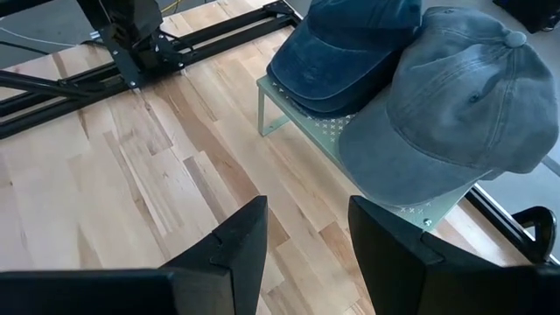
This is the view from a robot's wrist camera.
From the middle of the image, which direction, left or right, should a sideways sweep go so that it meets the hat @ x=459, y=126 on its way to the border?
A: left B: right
B: right
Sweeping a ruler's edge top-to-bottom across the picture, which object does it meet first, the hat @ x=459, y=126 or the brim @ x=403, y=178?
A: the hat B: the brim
A: the hat
